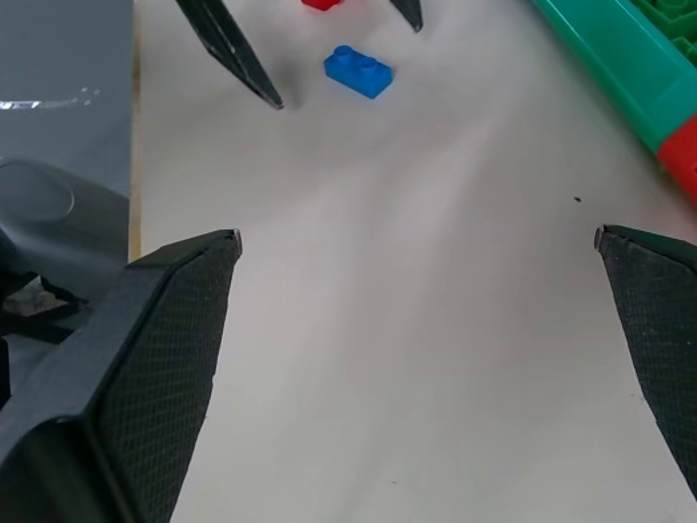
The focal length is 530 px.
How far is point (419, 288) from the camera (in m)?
0.203
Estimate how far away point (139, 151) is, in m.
0.242
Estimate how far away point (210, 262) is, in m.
0.085
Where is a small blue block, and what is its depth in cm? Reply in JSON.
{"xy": [351, 68], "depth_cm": 25.8}
